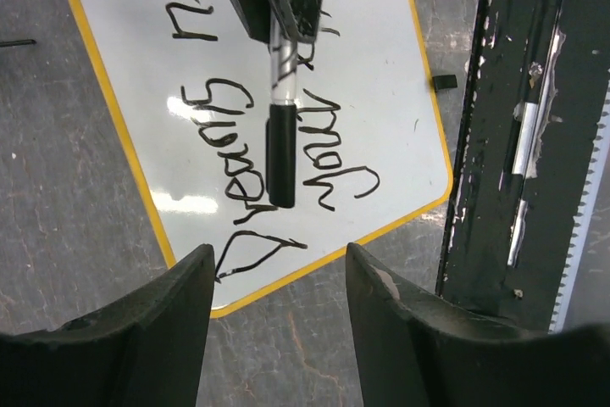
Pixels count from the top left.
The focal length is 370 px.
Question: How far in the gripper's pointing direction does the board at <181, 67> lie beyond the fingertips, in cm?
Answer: 14.1 centimetres

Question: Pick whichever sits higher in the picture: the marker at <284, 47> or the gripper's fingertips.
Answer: the marker at <284, 47>

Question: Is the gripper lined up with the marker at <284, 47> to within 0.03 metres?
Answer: no

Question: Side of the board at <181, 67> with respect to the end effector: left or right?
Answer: left

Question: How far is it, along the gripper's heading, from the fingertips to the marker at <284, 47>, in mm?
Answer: 44 millimetres

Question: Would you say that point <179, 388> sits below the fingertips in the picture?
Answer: yes

